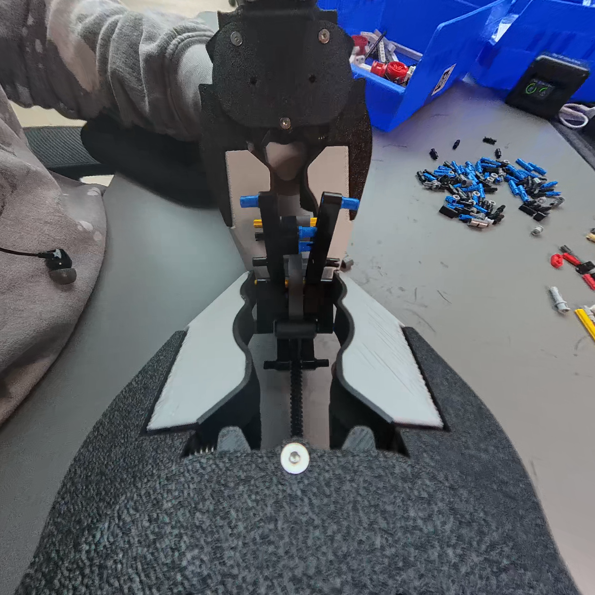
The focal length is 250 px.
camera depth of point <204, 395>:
6.8 cm.
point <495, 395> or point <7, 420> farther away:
Point <495, 395>.
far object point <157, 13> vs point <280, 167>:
Point <157, 13>.
